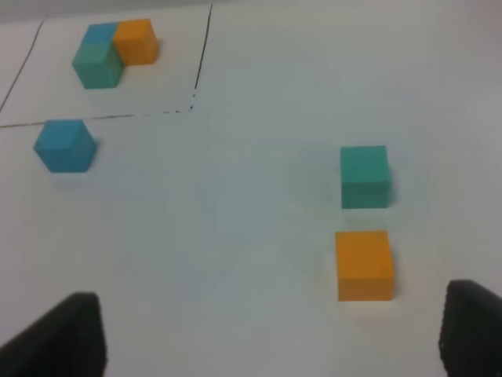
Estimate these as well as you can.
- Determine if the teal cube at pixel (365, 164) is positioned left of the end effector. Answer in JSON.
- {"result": false}
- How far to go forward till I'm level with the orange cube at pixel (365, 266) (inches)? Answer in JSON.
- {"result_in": 7.7}
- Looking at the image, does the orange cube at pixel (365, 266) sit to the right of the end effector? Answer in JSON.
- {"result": true}
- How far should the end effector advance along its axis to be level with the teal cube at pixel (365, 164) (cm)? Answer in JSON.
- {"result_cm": 27.3}
